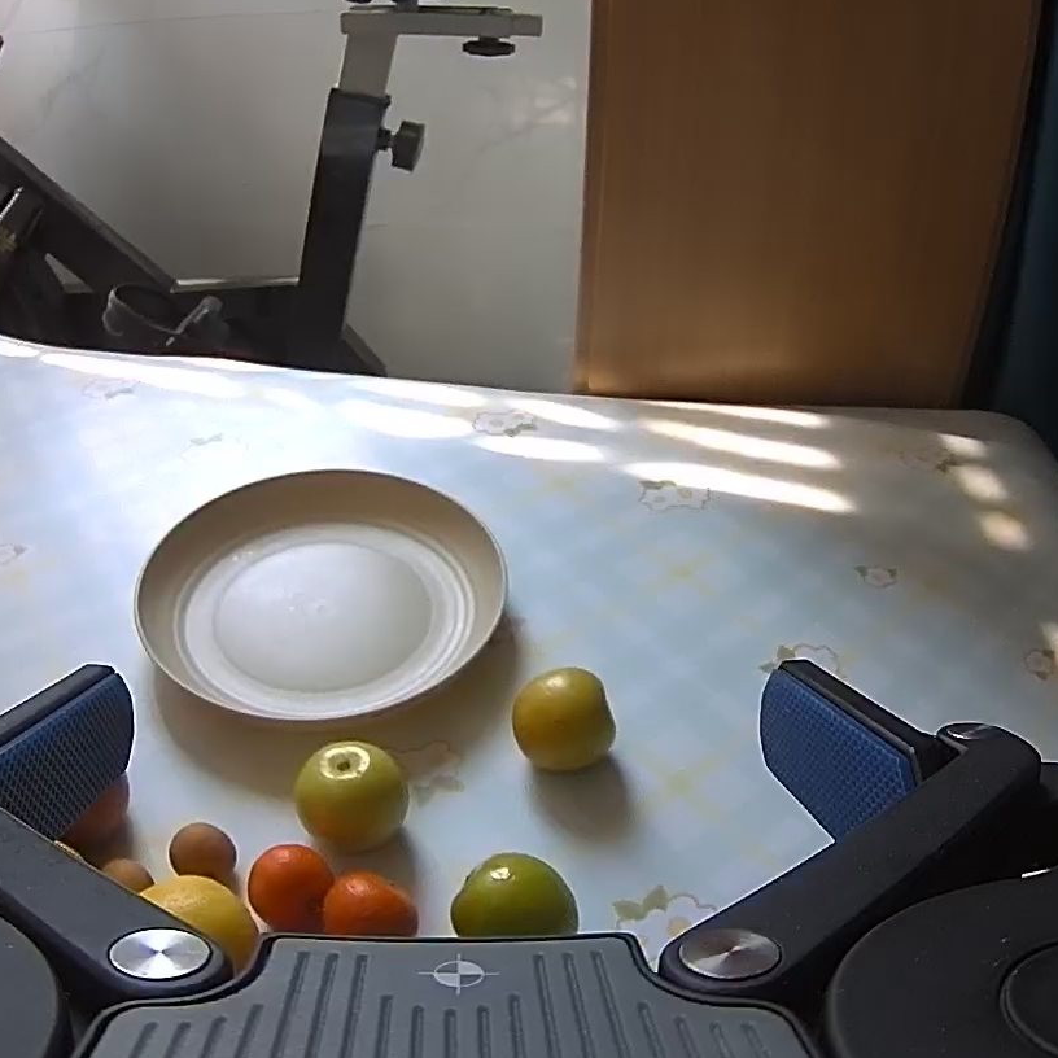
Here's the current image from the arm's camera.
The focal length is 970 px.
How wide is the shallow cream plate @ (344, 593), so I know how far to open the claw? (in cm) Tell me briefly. In reality, the shallow cream plate @ (344, 593) is 19.8 cm wide.
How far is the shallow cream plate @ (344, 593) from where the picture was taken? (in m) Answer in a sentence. The camera is separated from the shallow cream plate @ (344, 593) by 0.530 m.
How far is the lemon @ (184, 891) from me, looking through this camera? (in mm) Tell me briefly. The lemon @ (184, 891) is at a depth of 327 mm.
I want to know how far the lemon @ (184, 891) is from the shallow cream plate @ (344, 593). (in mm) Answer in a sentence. The direct distance between the lemon @ (184, 891) and the shallow cream plate @ (344, 593) works out to 224 mm.
